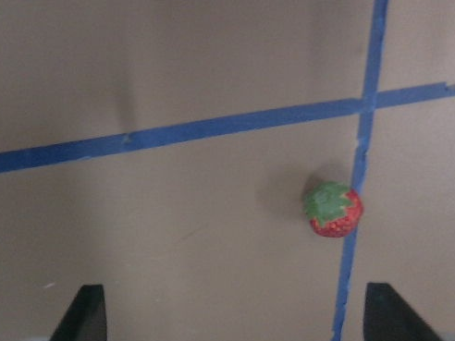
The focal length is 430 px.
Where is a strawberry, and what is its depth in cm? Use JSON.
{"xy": [334, 208], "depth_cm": 23.6}
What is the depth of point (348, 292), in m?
0.307
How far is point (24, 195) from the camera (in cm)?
20.7
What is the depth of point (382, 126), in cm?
25.5
